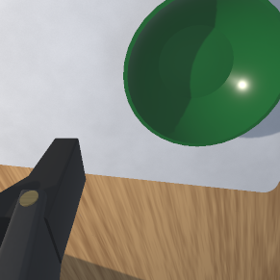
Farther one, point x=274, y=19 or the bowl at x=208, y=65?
bowl at x=208, y=65
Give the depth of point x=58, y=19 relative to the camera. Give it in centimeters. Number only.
17.0
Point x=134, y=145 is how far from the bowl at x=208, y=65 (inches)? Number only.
4.3
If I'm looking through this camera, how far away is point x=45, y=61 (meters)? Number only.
0.189
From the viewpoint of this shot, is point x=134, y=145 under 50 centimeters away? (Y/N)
Y.
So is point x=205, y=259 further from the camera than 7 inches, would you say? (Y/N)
Y.
